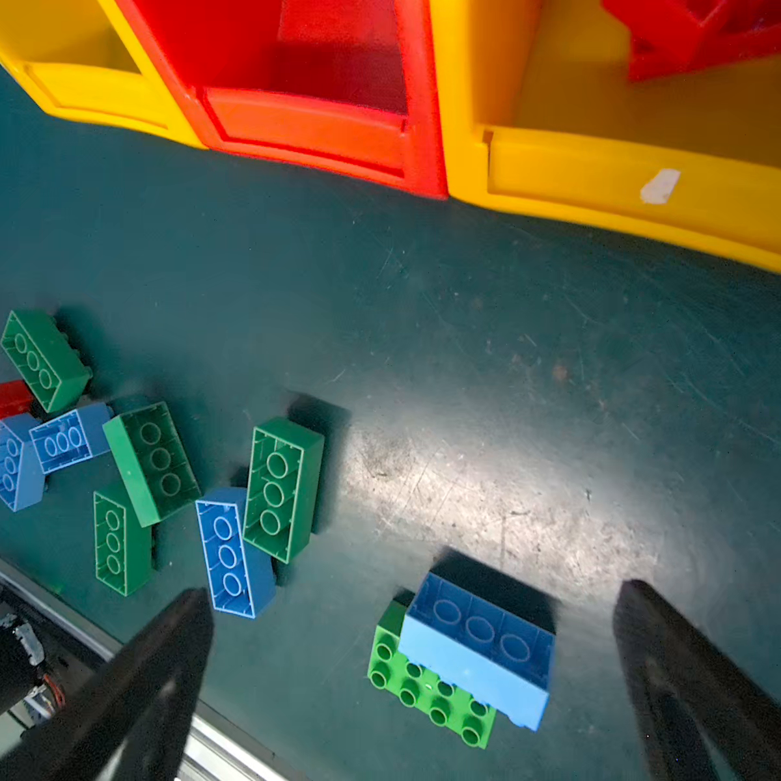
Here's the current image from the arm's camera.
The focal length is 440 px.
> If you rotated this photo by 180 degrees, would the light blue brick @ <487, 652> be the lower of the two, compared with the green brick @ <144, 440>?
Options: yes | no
no
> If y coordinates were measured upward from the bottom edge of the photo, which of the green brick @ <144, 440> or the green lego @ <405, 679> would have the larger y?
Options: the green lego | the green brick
the green brick
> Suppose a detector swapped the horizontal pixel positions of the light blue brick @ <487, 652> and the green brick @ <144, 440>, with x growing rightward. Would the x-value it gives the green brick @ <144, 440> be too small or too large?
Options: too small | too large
too large
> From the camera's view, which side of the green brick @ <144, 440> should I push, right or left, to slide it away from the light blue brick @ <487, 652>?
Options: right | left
right
